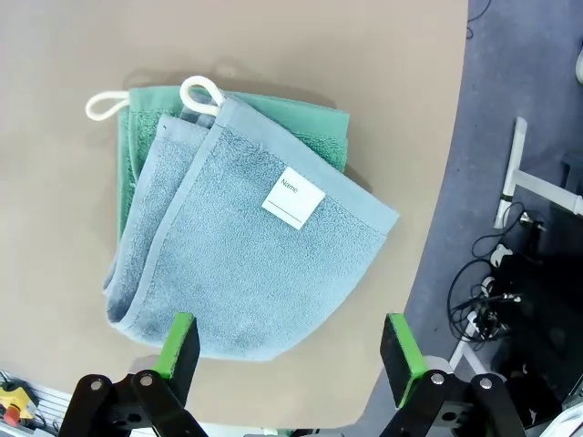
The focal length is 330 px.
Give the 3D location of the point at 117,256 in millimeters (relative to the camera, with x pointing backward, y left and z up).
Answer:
(-222, 130, -23)

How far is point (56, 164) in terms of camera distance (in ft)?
0.768

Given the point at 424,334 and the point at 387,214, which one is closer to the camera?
the point at 387,214

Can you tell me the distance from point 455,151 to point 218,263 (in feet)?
3.948

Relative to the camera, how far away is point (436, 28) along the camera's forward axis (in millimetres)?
223

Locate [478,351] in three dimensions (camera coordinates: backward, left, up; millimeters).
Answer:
(-1483, -992, -677)

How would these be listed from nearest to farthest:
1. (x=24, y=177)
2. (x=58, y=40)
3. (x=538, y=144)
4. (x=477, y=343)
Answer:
1. (x=58, y=40)
2. (x=24, y=177)
3. (x=538, y=144)
4. (x=477, y=343)

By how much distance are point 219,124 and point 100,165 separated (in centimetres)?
11.9

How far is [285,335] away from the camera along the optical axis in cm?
26.5

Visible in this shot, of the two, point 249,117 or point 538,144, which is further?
point 538,144

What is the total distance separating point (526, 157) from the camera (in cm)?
119.2

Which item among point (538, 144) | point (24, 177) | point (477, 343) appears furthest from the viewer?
point (477, 343)

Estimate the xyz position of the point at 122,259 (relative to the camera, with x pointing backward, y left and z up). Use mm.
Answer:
(-219, 125, -25)

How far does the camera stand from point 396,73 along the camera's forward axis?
23.5 centimetres

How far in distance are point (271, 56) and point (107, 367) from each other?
1.192 ft

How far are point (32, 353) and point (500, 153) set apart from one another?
61.59 inches

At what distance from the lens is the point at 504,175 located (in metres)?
1.215

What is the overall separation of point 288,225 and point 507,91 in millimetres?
1350

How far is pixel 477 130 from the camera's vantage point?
1141 mm

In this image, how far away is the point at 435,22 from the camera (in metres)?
0.221

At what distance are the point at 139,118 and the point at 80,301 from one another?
203 mm

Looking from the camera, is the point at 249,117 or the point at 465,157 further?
the point at 465,157

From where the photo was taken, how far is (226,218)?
0.226 metres
